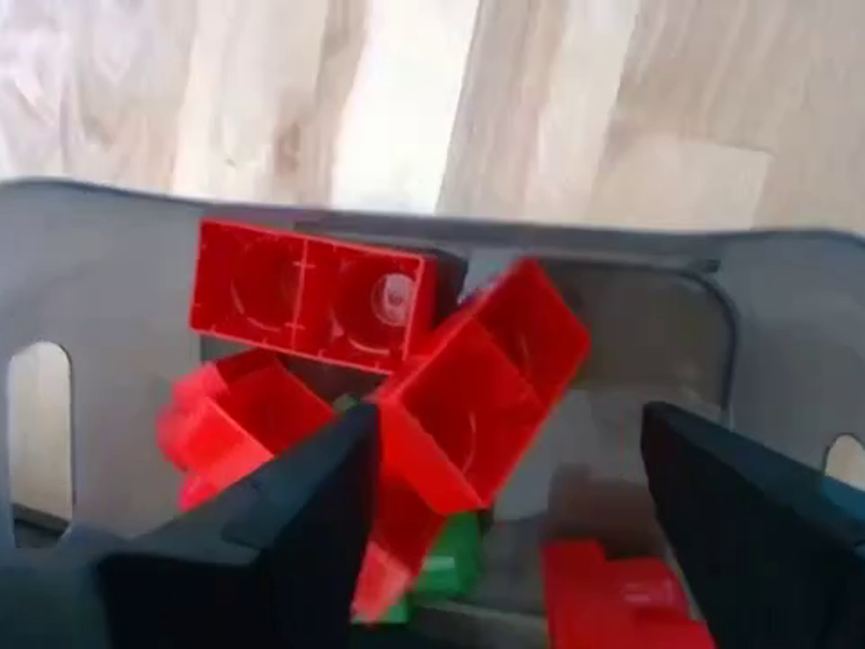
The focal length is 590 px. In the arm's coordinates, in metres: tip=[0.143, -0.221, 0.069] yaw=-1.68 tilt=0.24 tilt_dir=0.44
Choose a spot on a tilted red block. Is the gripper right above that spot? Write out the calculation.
Tilted red block: at (474, 397)
Spot straight below the gripper: (510, 398)
Offset right in the image ≈ -0.008 m
Offset up in the image ≈ 0.001 m
Image right, in the arm's axes = (cos(yaw), sin(yaw)) = (cos(-1.68), sin(-1.68)) = (-0.109, -0.994)
Image up, in the arm's axes = (-sin(yaw), cos(yaw)) = (0.994, -0.109)
Move = offset right × image right + offset up × image up = -0.008 × (-0.109, -0.994) + 0.001 × (0.994, -0.109) = (0.002, 0.008) m
New position = tip + move = (0.143, -0.221) + (0.002, 0.008) = (0.145, -0.213) m
Distance to move = √(0.002² + 0.008²) = 0.008 m
Lined up (within 0.02 m)? 0.008 < 0.02, so yes
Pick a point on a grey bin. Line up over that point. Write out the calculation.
Grey bin: at (87, 235)
Spot straight below the gripper: (510, 398)
Offset right in the image ≈ -0.117 m
Offset up in the image ≈ 0.038 m
Image right, in the arm's axes = (cos(yaw), sin(yaw)) = (cos(-1.68), sin(-1.68)) = (-0.109, -0.994)
Image up, in the arm's axes = (-sin(yaw), cos(yaw)) = (0.994, -0.109)
Move = offset right × image right + offset up × image up = -0.117 × (-0.109, -0.994) + 0.038 × (0.994, -0.109) = (0.051, 0.112) m
New position = tip + move = (0.143, -0.221) + (0.051, 0.112) = (0.194, -0.109) m
Distance to move = √(0.051² + 0.112²) = 0.123 m
Lined up before moving (within 0.02 m)? 0.123 ≥ 0.02, so no
